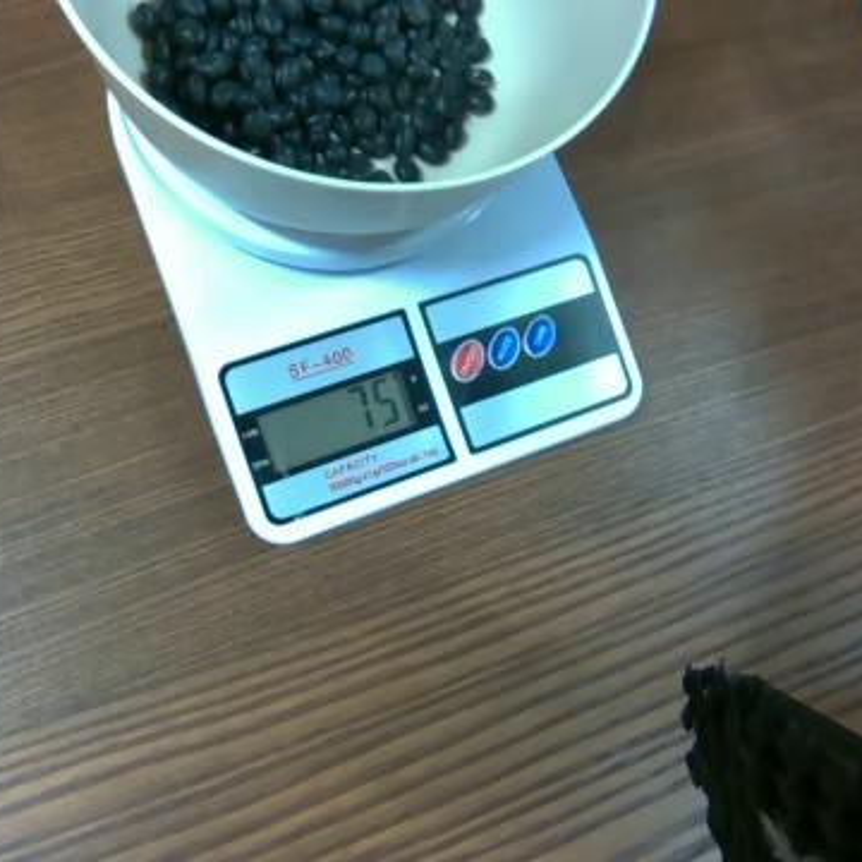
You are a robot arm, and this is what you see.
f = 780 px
Query: Operator check: the blue button near [542, 334] left or right of TCP?
Result: Right.
Query: Shift needed to aim at the white bowl near [568, 44], excluding any forward motion in cm?
Result: 6.9 cm to the right, then 7.5 cm up.
Query: find the forward offset of the white bowl near [568, 44] from the fingertips along the gripper's axis
Report lengths in cm.
Result: 19.9 cm.
Query: What is the forward (approach-axis) distance from the jaw tips to the display near [338, 420] in cm?
Result: 16.5 cm.
Query: Does the end effector need a leftward or rightward shift to align with the red button near [468, 367]?
Result: Right.
Query: Distance of the blue button near [542, 334] from the lens in cm?
Result: 27.7 cm.
Query: Say whether the scale near [413, 357] is left of the gripper. Yes or no?
Result: No.
Query: How far do I shift left or right to line up with the display near [338, 420] in cm?
Result: 0.3 cm to the left.
